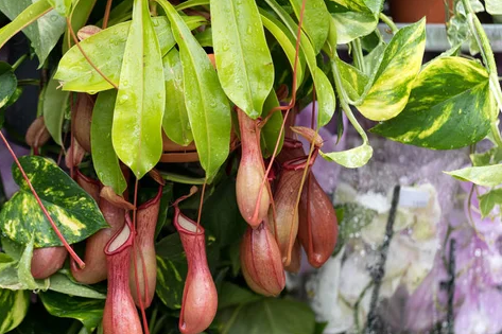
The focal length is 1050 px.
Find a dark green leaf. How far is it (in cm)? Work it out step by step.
Position in the image: (445, 107)
Edge pixels: (392, 139), (488, 78)
Apparent size = sqrt((488 - 392)^2 + (139 - 78)^2) = 114 px
Real size: about 10.1 cm
Depth = focal length * real size / apparent size = 1050 * 10.1 / 114 = 93.0 cm
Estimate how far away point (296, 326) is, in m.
1.187
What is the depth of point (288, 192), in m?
0.966
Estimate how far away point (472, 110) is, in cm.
93.3
